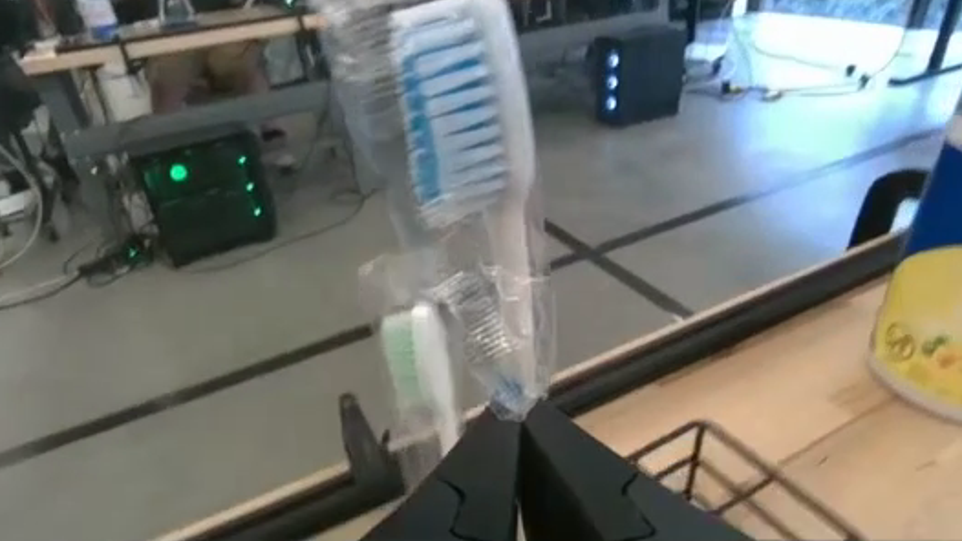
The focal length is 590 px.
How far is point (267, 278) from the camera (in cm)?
245.7
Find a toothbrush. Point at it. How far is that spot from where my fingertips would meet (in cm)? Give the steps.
Where the fingertips would meet: at (521, 421), depth ≈ 11.0 cm
Toothbrush: at (456, 63), depth ≈ 7.1 cm
Forward = object depth - fingertip depth = 7.1 - 11.0 = -3.9 cm
Right of the fingertips ≈ -1.1 cm
Down from the fingertips ≈ -5.0 cm
Distance = sqrt(forward^2 + right^2 + down^2) = sqrt((-3.9)^2 + (-1.1)^2 + (-5.0)^2) = 6.4 cm
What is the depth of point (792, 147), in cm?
316.1
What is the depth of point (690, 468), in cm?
35.3
